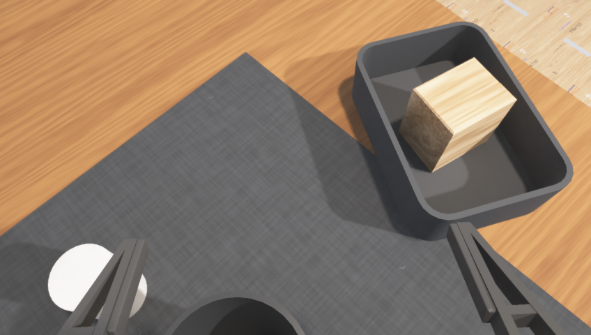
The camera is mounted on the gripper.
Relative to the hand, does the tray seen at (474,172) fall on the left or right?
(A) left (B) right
B
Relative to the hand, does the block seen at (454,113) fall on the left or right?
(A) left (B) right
B
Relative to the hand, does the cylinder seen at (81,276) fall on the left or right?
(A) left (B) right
A
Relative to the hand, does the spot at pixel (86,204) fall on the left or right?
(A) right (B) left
B
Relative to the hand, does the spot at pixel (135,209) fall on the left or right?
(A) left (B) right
A
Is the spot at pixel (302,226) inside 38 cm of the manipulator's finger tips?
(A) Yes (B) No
A
